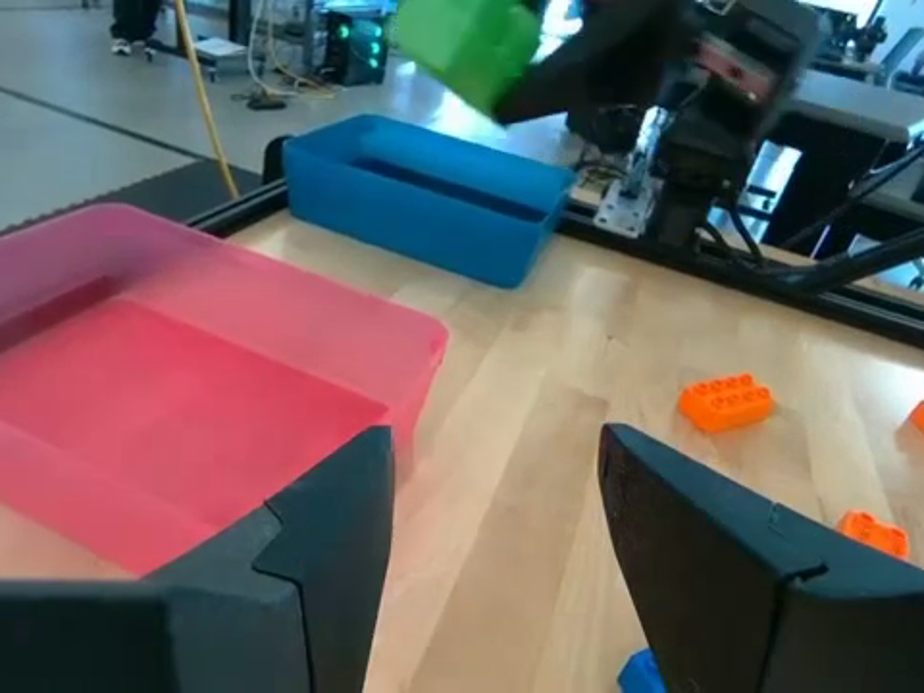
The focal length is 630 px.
[request] If this shot were printed on clear film and looked at from the back, would the orange brick near column 888, row 532 appear on the right or left of the orange block near column 726, row 403? Format: JSON
[reply] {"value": "left"}
[request] Reading the picture upward from its lower edge, which comes last, the orange block near column 726, row 403 or the orange brick near column 888, row 532? Format: JSON
[reply] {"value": "the orange block"}
[request] Which side of the orange brick near column 888, row 532 do I put my fingers on to slide it closer to the gripper, left or right, in the camera view? Format: JSON
[reply] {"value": "right"}
[request] Which way does the pink tray near column 118, row 368 travel if it's shoved outward, away from the photo's middle, right or left? Format: JSON
[reply] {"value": "left"}
